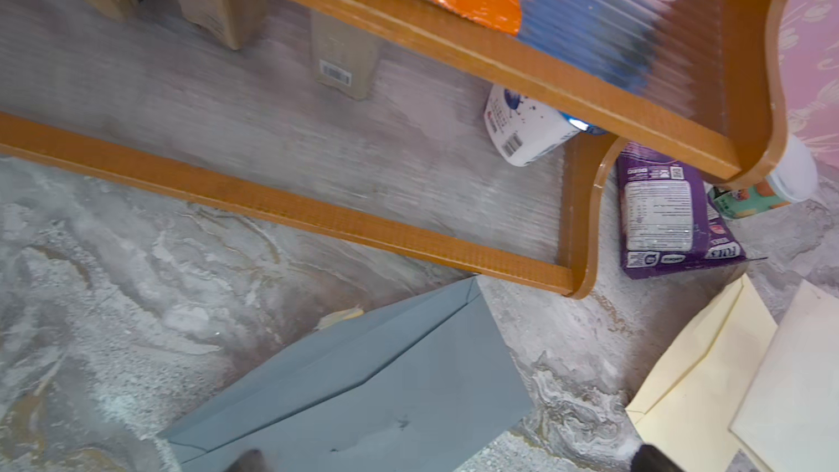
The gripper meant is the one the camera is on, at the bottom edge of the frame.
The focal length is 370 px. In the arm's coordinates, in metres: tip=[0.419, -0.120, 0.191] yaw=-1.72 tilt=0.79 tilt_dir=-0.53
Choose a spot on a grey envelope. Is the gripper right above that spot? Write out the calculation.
Grey envelope: pixel (360, 416)
Where the gripper would land: (363, 396)
Gap right in the image ~ -0.001 m
Gap up in the image ~ -0.012 m
Image right, in the arm's axes = (cos(yaw), sin(yaw)) = (cos(-1.72), sin(-1.72)) = (-0.149, -0.989)
Image up, in the arm's axes = (-sin(yaw), cos(yaw)) = (0.989, -0.149)
Move = gap right * image right + gap up * image up = -0.001 * (-0.149, -0.989) + (-0.012) * (0.989, -0.149) = (-0.012, 0.003) m
Target = tip + move = (0.419, -0.120) + (-0.012, 0.003) = (0.407, -0.117) m
Distance to move = sqrt((-0.012)**2 + 0.003**2) = 0.012 m
Lined up (within 0.02 m)? 0.012 < 0.02, so yes
